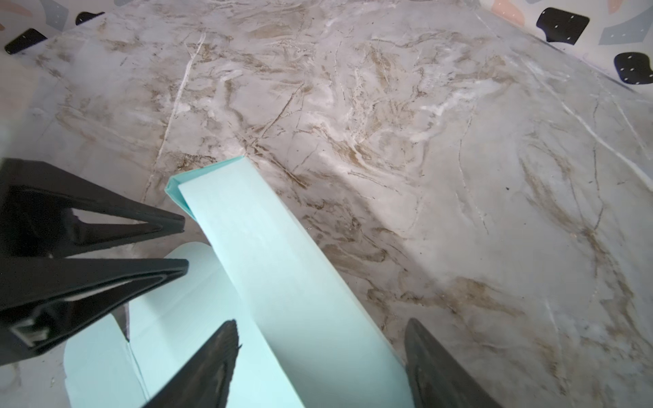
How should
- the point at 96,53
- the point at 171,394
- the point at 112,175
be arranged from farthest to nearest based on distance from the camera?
the point at 96,53 > the point at 112,175 > the point at 171,394

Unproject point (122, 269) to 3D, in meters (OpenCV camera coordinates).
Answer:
(-0.106, 0.034, 0.123)

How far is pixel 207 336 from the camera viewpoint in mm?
187

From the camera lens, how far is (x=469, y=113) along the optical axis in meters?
0.266

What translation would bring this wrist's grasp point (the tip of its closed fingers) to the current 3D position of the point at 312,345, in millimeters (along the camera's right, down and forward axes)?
(-2, 3, -3)

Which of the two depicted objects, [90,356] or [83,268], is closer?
[83,268]

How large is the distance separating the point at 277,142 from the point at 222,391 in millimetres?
217

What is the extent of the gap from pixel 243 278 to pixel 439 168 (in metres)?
0.221

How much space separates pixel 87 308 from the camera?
0.435ft

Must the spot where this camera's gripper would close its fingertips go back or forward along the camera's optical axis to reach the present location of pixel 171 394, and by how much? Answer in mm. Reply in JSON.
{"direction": "back", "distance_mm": 34}

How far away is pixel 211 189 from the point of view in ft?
0.386

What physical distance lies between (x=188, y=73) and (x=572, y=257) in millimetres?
459

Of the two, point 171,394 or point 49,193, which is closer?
point 171,394

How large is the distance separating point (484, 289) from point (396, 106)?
19.8cm

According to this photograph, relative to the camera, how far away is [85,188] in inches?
5.25

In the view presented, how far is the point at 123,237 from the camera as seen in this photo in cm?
16.0

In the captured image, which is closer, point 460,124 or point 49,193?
point 49,193

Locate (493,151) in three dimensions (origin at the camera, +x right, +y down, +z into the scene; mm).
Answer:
(185, -50, 246)

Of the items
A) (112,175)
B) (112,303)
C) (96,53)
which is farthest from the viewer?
(96,53)

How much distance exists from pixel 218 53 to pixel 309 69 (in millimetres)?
131

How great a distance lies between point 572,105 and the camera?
267mm

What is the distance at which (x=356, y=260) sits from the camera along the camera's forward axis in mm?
207

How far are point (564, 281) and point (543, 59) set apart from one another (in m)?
0.269

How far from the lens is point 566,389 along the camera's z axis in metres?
0.168

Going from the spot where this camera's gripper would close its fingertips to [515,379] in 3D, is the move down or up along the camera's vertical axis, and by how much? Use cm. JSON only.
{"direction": "down", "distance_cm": 7.4}

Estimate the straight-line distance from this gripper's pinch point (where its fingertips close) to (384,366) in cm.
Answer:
2.9

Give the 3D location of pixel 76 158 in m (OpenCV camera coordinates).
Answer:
(-0.276, -0.045, 0.259)
